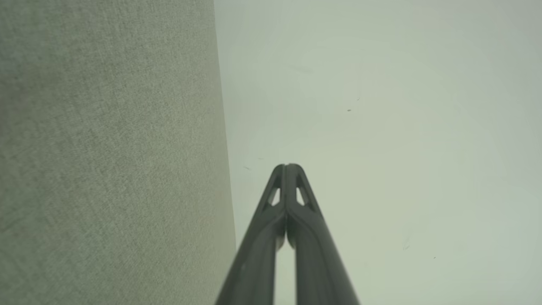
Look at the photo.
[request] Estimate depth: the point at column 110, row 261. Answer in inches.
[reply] The depth is 6.2 in.
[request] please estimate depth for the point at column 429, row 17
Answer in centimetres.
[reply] It's roughly 44.2 cm from the lens.
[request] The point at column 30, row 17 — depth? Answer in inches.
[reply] Its depth is about 3.8 in.
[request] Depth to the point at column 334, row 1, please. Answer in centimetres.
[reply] I'd say 45.3 cm.
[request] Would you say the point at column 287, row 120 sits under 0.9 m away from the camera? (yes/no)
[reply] yes
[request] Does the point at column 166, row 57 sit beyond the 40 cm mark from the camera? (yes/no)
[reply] no
